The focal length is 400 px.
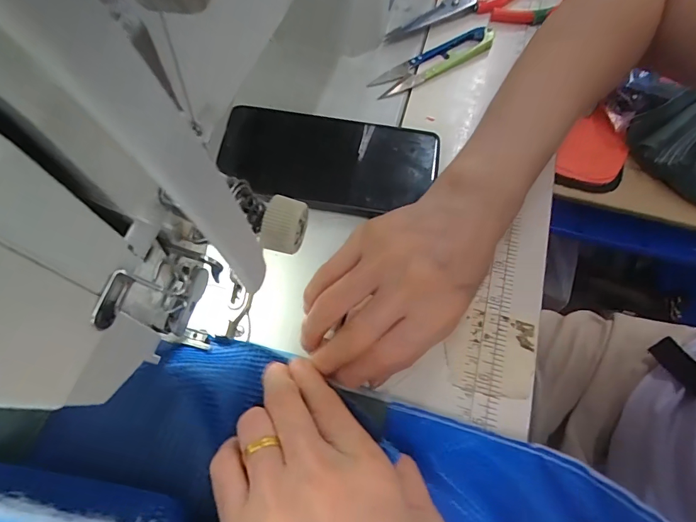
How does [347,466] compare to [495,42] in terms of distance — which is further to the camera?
[495,42]

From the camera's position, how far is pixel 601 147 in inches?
23.50

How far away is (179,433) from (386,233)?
6.05 inches

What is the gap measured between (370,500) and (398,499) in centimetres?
1.2

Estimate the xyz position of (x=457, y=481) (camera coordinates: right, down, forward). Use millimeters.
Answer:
(59, 119, 214)

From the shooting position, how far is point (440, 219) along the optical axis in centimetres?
21.9

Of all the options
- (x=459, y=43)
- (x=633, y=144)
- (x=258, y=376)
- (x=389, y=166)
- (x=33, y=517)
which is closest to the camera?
(x=33, y=517)

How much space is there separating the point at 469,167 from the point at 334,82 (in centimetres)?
15.0

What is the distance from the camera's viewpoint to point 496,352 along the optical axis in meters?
0.250

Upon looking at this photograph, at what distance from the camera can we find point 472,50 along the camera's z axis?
351 mm

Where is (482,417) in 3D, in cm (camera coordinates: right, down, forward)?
(8.0, 9.3, 23.5)

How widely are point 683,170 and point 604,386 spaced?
36.0cm

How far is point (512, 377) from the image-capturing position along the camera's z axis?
24.5 centimetres

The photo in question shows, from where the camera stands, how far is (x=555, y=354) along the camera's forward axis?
41.3 cm

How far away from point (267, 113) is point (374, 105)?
0.297 ft

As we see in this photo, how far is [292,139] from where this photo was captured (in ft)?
0.996

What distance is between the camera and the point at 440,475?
21.6 centimetres

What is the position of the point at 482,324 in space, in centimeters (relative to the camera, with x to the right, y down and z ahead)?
(8.7, 4.2, 25.7)

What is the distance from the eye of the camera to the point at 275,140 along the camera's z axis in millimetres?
302

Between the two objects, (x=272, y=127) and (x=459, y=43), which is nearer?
(x=272, y=127)

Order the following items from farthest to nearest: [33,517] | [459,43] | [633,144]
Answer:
[633,144], [459,43], [33,517]

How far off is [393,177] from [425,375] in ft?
0.468

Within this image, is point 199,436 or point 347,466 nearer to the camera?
point 347,466
